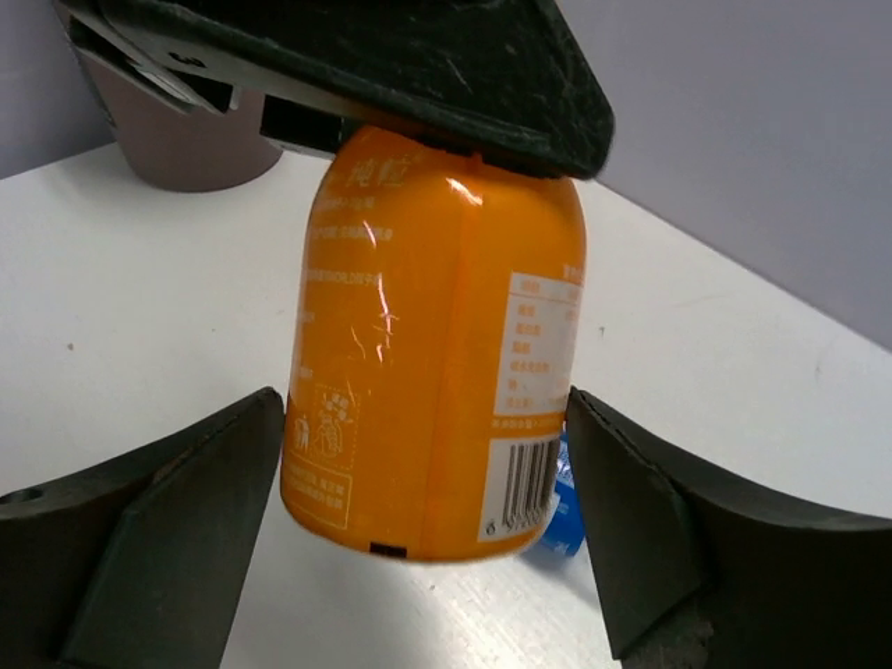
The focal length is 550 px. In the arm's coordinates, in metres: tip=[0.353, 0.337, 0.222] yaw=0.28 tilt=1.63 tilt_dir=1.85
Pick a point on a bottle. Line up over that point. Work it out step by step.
Bottle: at (443, 258)
Spot straight below the gripper: (423, 403)
Gap right in the image ~ 0.002 m
Gap up in the image ~ -0.010 m (measured parallel to the ground, though from here the point appears above the landing spot)
Image right, in the arm's axes = (cos(yaw), sin(yaw)) = (cos(0.28), sin(0.28)) = (0.961, 0.276)
Image up, in the arm's axes = (-sin(yaw), cos(yaw)) = (-0.276, 0.961)
Move = gap right * image right + gap up * image up = 0.002 * (0.961, 0.276) + (-0.010) * (-0.276, 0.961) = (0.005, -0.009) m
Goal = tip + move = (0.353, 0.337) + (0.005, -0.009) = (0.358, 0.328) m
Length of the move = sqrt(0.005**2 + (-0.009)**2) = 0.010 m
Lined up before the move (within 0.02 m)? 0.010 < 0.02, so yes
